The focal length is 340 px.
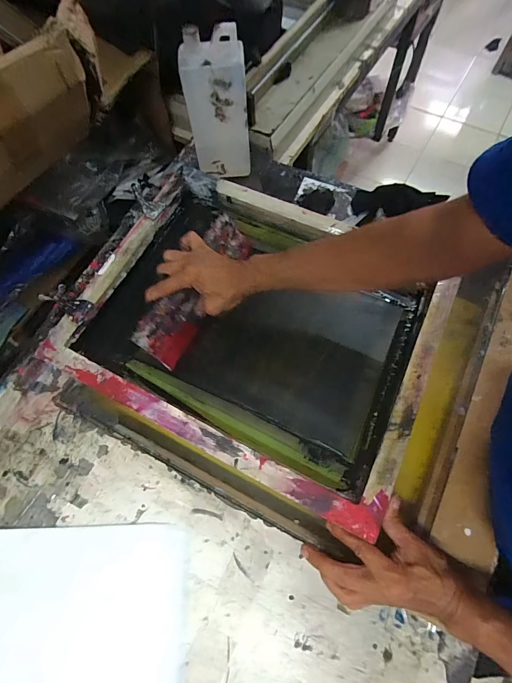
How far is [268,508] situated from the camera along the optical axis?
0.447m

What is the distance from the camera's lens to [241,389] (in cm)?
50.1

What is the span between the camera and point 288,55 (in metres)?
0.743

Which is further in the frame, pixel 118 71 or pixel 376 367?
pixel 118 71

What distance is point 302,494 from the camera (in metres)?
0.403

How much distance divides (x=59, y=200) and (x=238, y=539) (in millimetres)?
691

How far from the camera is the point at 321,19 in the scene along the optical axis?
0.754 metres

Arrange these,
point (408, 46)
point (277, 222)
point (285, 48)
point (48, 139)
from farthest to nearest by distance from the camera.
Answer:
1. point (408, 46)
2. point (285, 48)
3. point (277, 222)
4. point (48, 139)

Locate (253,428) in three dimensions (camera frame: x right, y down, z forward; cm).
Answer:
(-0.4, 12.0, 47.0)

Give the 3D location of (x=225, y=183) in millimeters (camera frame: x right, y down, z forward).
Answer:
(-52, -269, 583)

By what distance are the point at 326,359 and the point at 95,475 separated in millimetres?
361

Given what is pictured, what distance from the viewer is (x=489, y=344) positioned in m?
0.510

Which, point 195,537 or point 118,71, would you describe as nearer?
point 195,537

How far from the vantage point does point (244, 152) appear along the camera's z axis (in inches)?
23.63

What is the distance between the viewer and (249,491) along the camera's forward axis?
45.6cm

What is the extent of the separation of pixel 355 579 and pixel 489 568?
18.0cm

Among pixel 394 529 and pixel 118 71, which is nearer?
pixel 394 529

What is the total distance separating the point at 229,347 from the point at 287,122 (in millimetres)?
519

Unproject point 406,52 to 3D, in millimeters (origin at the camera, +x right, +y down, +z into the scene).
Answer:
(517, -993, 1173)

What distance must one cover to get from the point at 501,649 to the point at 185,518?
35.0 centimetres

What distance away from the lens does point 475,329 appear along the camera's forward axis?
0.520m

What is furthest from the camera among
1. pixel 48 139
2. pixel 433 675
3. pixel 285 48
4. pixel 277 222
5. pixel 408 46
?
pixel 408 46

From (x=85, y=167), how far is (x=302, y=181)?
17.19 inches
